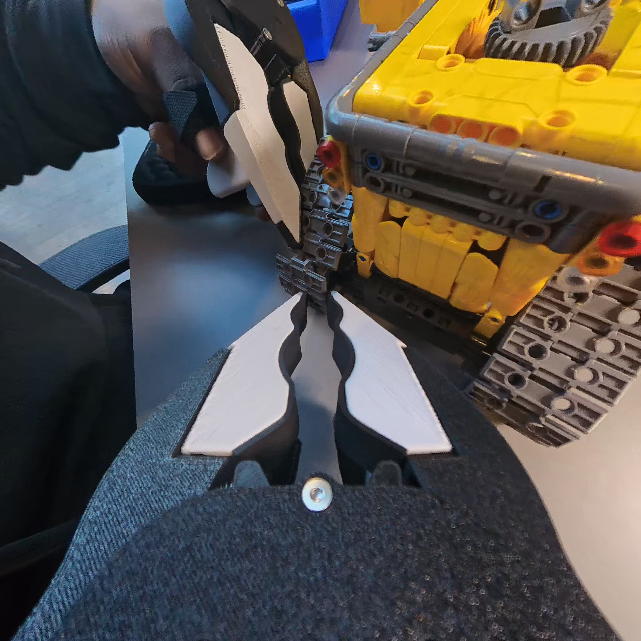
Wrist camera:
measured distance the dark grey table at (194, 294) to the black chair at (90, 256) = 0.28 m
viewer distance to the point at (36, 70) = 0.18 m
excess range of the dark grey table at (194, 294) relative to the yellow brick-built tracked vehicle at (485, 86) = 0.16 m
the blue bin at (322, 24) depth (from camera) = 0.27 m
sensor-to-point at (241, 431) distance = 0.07 m
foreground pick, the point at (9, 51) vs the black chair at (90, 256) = the point at (9, 51)
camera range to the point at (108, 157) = 1.69 m
